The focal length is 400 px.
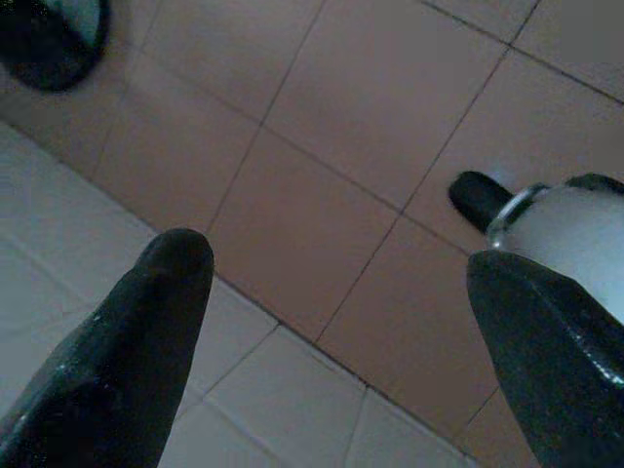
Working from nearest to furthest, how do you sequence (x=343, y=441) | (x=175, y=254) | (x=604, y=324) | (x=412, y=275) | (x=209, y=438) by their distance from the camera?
(x=604, y=324)
(x=175, y=254)
(x=209, y=438)
(x=343, y=441)
(x=412, y=275)

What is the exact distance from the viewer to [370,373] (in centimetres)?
68.9

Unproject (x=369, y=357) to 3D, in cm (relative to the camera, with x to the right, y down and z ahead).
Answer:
(9.5, 21.6, 69.0)

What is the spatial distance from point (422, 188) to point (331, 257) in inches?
7.46

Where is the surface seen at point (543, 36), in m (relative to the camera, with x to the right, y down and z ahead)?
(0.321, -0.273, 0.557)

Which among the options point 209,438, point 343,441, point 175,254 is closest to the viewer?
point 175,254

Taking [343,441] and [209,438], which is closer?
[209,438]

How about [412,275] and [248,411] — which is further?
[412,275]

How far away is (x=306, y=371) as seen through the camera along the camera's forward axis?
62.5 cm

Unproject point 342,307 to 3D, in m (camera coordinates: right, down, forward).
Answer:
(0.050, 0.131, 0.695)

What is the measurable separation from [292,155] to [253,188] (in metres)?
0.094

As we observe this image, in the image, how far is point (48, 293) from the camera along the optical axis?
465 millimetres

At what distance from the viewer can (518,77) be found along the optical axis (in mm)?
573

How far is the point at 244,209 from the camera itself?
2.386 feet

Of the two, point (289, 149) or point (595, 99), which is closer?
point (595, 99)

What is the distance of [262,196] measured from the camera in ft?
2.341

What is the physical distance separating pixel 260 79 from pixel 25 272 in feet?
1.482

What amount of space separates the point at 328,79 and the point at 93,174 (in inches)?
21.20

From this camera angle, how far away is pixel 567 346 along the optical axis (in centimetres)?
6.4

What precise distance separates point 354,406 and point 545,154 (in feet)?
1.541

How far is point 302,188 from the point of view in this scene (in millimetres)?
690

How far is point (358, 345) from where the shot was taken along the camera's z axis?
0.693 m

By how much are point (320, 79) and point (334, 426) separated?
0.527 metres
